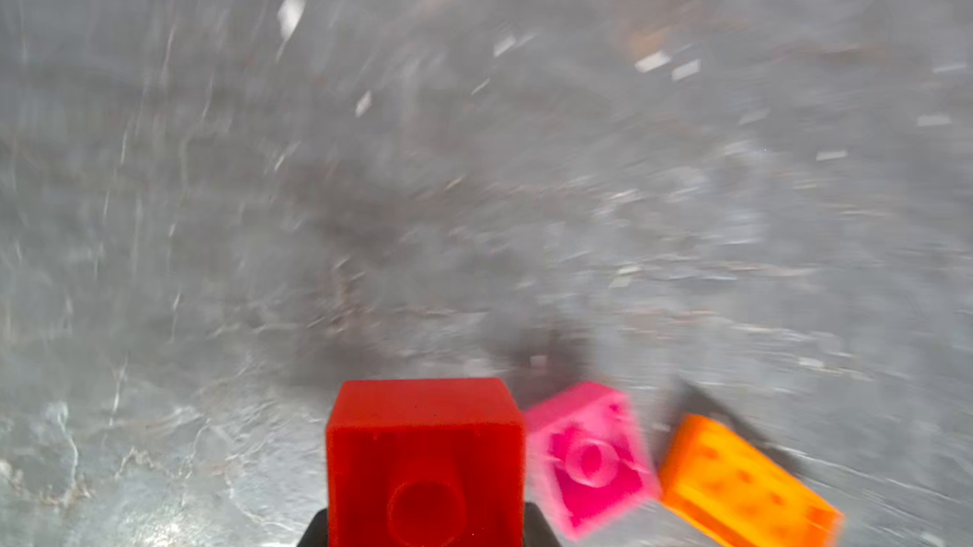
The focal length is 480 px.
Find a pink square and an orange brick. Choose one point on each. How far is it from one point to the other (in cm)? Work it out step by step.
Pink square: pixel (587, 453), depth ≈ 14.7 cm
Orange brick: pixel (725, 488), depth ≈ 16.3 cm
Offset across the image ≈ 5.5 cm
Depth offset = 16.3 − 14.7 = 1.6 cm
Straight-line distance = √(offset across the image² + depth offset²) = √(5.5² + 1.6²) = 5.7 cm
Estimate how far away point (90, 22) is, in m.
0.140
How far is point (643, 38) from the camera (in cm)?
17.5
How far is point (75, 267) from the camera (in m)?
0.138
